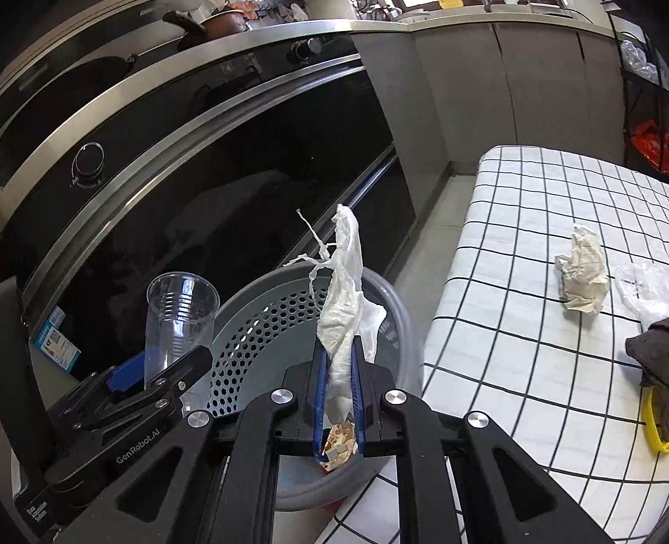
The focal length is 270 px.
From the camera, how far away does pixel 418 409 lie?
6.9 cm

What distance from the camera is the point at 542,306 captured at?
7.03 inches

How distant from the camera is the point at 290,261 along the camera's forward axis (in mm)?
489

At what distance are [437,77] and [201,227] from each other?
42.97 inches

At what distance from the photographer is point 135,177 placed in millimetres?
261

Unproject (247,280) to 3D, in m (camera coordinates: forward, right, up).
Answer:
(0.434, -0.147, -0.014)

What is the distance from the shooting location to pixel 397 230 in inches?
31.70

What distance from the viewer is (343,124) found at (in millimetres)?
544

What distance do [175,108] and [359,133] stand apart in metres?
0.437

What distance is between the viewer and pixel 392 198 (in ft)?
2.479

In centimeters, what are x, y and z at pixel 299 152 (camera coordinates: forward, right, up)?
(46.8, -6.6, 22.8)

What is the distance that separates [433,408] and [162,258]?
0.366 m

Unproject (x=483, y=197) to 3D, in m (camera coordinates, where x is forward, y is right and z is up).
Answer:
(0.311, 0.203, 0.104)

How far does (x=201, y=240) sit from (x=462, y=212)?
0.953m

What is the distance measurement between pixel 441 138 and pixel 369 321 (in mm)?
1185

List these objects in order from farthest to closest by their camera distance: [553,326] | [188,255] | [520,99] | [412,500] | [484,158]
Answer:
[520,99]
[484,158]
[188,255]
[553,326]
[412,500]

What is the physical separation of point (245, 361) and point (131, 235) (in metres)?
0.237

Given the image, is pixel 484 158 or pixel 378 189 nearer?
pixel 484 158

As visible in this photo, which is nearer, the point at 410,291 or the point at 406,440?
the point at 406,440

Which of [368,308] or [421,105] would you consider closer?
[368,308]

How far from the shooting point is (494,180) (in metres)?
0.328

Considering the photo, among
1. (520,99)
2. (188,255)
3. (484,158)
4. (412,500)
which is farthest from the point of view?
(520,99)

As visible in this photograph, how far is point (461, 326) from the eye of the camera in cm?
20.2
